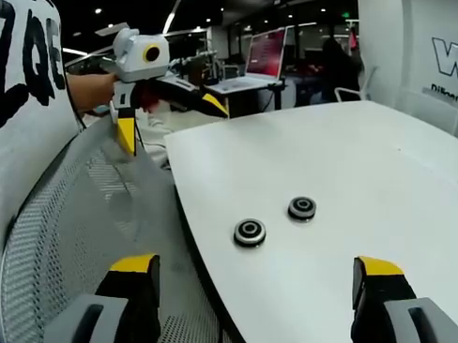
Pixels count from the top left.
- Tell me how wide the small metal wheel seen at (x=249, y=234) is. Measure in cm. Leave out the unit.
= 4.1
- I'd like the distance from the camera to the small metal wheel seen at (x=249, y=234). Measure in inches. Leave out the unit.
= 9.7
